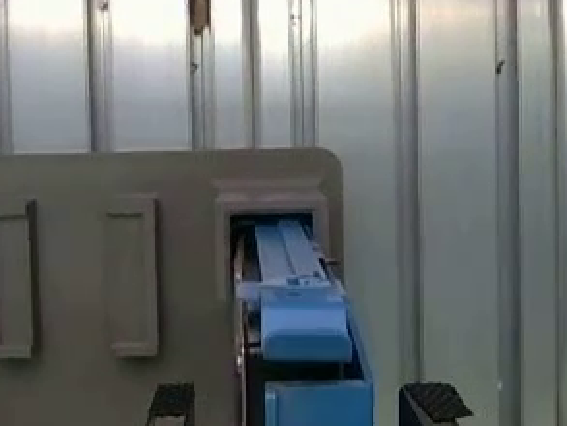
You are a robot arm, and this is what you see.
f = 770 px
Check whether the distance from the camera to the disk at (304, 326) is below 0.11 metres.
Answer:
no
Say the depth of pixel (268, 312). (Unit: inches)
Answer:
5.8 inches from the camera.
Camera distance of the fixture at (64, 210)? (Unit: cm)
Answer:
Estimated at 29.3 centimetres.
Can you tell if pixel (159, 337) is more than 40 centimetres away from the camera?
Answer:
no
